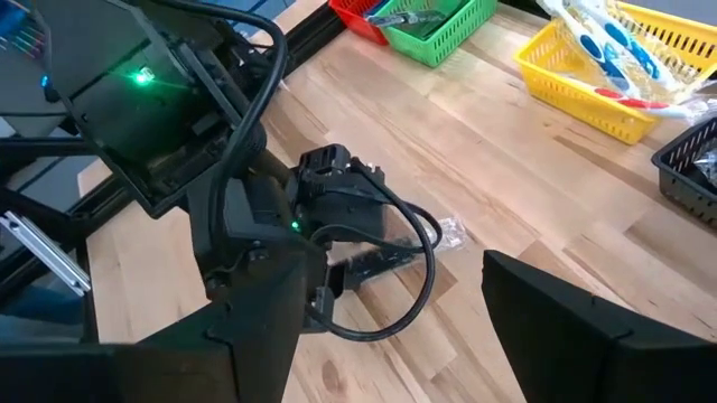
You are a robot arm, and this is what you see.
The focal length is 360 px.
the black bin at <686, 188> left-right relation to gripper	right
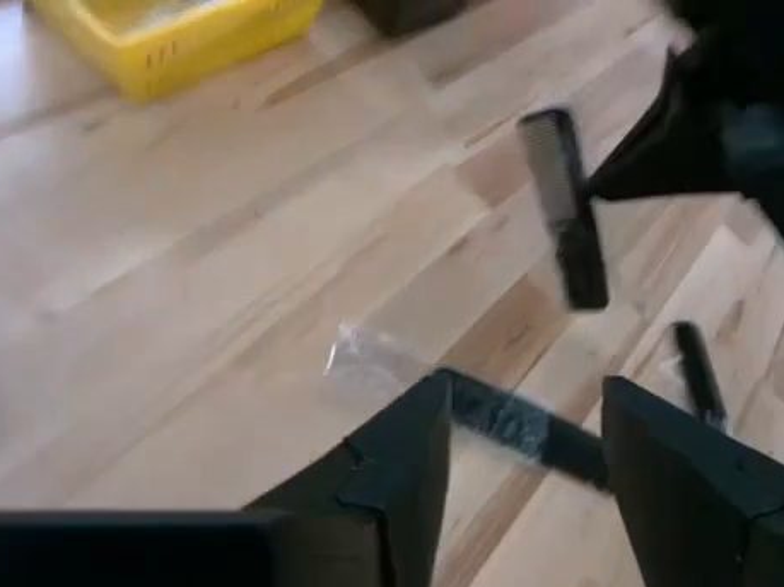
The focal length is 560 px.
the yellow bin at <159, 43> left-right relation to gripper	left
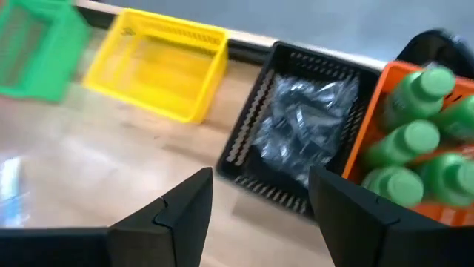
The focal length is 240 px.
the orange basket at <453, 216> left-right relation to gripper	right
